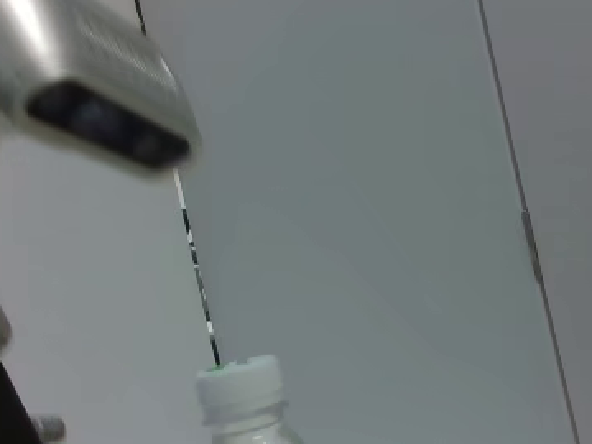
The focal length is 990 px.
| the surface at (152,413) distance from lens (mm) | 917 |
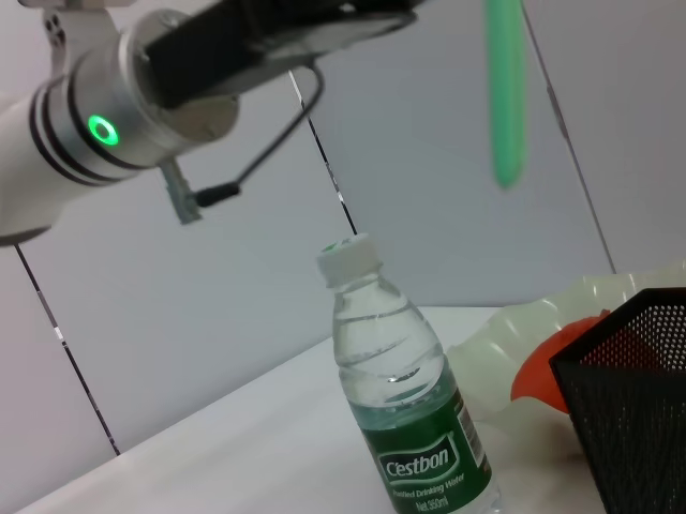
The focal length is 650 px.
| the fruit plate near (515,335) distance from lens (mm) | 508 |
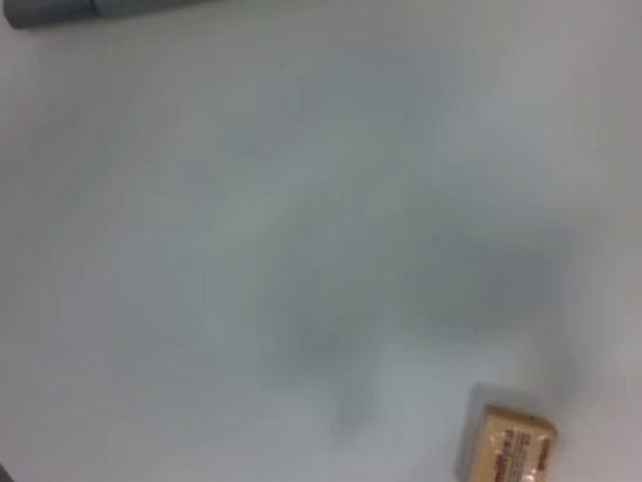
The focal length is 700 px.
| the surface at (32,371) distance from lens (mm) | 254 |
